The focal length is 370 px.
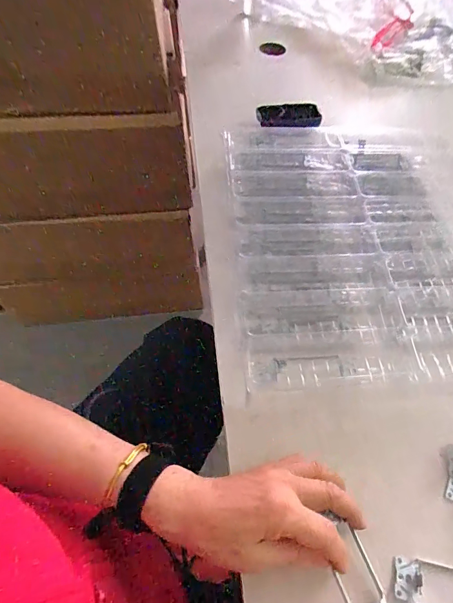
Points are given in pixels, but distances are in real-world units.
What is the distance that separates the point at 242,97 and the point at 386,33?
1.191ft

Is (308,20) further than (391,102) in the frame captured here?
Yes

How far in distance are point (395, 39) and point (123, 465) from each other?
102.8cm

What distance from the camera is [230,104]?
82.2cm

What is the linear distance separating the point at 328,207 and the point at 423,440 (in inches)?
12.30

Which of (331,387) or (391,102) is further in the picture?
(391,102)

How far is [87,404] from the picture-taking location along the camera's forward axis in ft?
1.209

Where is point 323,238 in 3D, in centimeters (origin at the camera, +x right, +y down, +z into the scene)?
(12.7, -7.5, 47.8)

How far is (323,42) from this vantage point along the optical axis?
2.872 feet

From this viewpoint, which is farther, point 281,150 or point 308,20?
point 308,20

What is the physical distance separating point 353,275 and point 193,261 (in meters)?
0.223

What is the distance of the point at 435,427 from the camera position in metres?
0.348

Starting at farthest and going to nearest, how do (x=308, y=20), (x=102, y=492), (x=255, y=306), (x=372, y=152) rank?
(x=308, y=20), (x=372, y=152), (x=255, y=306), (x=102, y=492)

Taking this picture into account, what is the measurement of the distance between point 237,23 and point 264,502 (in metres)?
1.025

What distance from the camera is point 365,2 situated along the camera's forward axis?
0.944 metres

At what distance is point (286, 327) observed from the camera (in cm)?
42.5

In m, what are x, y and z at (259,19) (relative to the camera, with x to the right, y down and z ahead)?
(0.082, -0.600, 0.912)

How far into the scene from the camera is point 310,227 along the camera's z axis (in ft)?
1.543

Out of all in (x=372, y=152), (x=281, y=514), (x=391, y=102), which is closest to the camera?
(x=281, y=514)

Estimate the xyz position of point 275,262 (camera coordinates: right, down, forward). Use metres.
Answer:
(0.061, -0.042, 0.443)

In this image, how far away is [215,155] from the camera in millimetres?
626

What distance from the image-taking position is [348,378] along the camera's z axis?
358mm

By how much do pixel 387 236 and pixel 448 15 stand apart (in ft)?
2.148
